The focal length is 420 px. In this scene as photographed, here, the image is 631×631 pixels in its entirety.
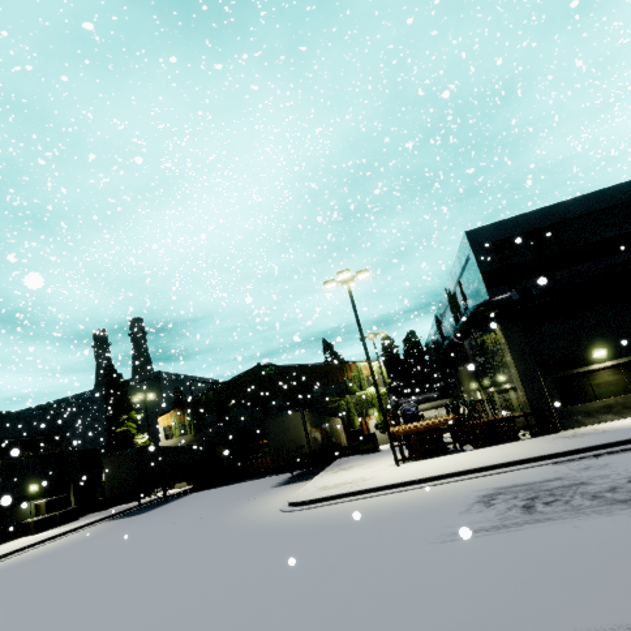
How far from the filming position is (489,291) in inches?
891

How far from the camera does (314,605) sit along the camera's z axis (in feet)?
23.0

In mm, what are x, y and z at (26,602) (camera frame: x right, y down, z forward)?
(-8126, 8101, 10796)

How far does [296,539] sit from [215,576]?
2.73 meters

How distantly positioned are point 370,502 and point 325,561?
18.5 ft

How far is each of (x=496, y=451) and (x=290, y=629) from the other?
46.9 feet

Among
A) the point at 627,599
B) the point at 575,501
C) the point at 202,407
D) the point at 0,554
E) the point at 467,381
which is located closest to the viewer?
the point at 627,599

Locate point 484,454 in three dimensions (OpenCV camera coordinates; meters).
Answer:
(7.05, 5.97, 18.14)

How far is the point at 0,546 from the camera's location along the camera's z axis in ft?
74.4

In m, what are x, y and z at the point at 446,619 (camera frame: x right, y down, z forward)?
(1.77, 4.21, 5.76)

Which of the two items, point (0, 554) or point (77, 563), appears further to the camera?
point (0, 554)

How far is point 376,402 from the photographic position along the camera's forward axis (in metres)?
39.3

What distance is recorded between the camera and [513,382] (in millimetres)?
23496

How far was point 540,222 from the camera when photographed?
75.0 ft

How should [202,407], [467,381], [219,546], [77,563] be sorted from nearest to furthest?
1. [219,546]
2. [77,563]
3. [467,381]
4. [202,407]

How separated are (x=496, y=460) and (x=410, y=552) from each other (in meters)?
8.60

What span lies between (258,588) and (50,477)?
1098 inches

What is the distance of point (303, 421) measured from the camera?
2530 cm

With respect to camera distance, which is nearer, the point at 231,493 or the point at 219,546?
the point at 219,546

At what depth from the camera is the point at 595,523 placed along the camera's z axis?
27.3 feet

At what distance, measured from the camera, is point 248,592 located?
824cm

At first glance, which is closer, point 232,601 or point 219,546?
point 232,601

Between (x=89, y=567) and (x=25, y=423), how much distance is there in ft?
98.7
